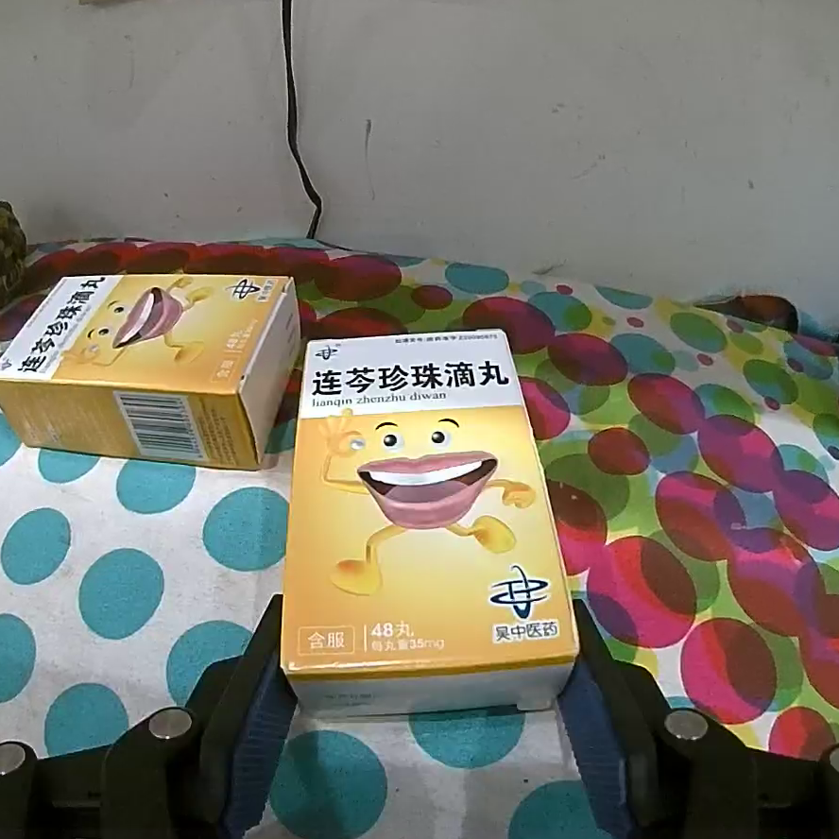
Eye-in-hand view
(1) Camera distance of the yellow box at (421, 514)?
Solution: 110 mm.
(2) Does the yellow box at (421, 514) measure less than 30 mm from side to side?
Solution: No.
